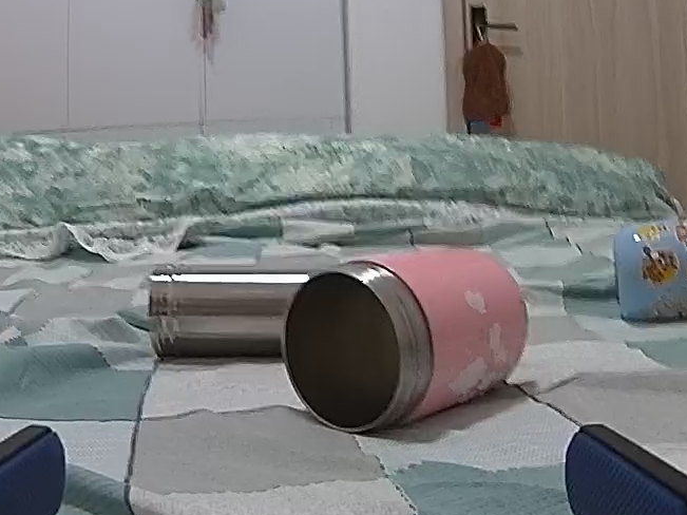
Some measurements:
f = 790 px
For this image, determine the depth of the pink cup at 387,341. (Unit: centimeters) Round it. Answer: Approximately 34 cm.
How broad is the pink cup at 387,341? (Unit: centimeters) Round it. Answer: About 8 cm, judging by the image.
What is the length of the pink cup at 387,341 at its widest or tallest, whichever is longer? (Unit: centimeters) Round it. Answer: Best guess, 13 cm.
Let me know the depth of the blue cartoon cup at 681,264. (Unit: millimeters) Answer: It's roughly 547 mm from the lens.
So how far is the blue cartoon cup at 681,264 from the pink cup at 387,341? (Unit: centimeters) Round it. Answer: About 32 cm.
